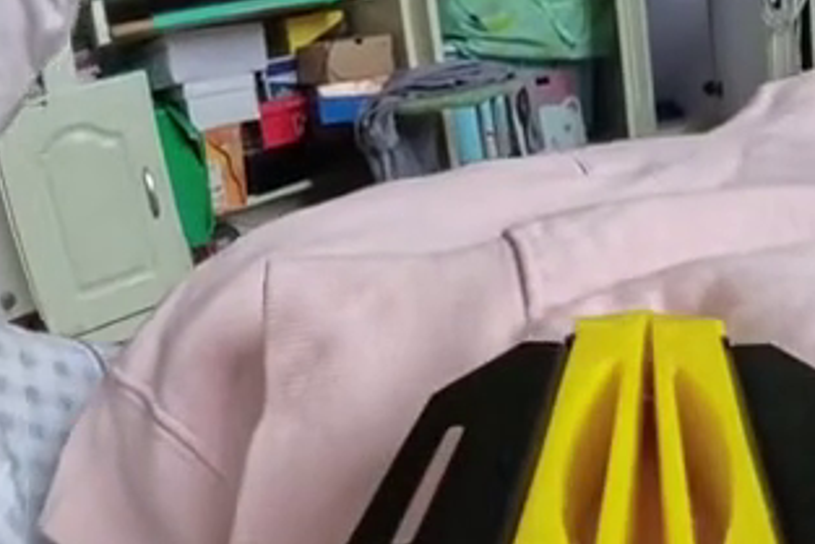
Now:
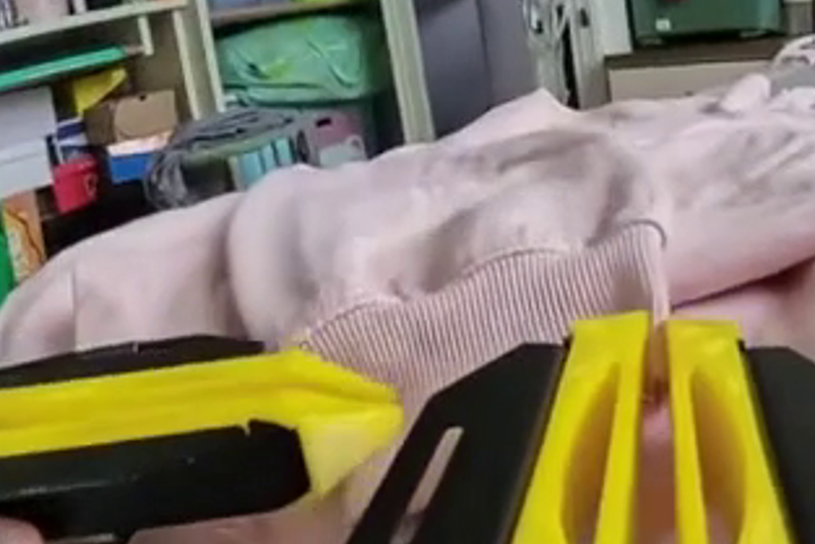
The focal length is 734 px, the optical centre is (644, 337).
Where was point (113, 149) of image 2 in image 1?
[324, 90]
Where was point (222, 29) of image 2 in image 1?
out of view
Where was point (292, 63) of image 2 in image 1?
[515, 18]
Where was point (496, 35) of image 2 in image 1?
[725, 7]
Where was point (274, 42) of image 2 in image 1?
out of view
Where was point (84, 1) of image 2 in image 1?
out of view
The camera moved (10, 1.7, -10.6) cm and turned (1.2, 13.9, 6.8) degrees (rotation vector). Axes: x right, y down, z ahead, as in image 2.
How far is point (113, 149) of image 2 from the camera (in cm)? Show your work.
Match in image 1: (324, 90)
Lens distortion: too large to triangulate
Depth by eye ~ 152.3 cm
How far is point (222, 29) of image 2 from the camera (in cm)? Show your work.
Match in image 1: out of view, so can't triangulate
Depth by eye ~ 176.3 cm
